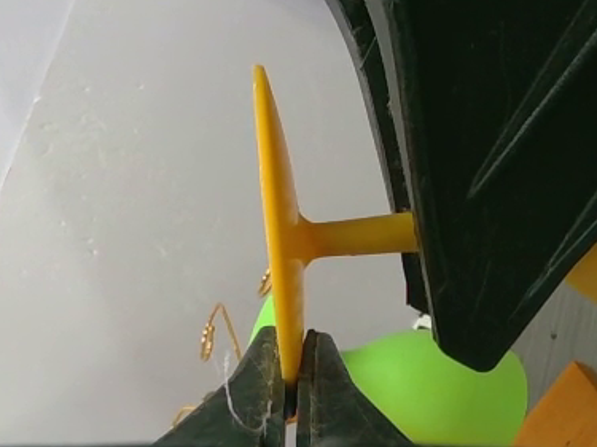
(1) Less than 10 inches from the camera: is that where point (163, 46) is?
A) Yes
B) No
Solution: B
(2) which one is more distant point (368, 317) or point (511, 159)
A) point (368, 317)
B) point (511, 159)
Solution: A
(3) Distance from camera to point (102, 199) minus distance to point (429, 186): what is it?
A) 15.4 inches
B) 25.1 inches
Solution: B
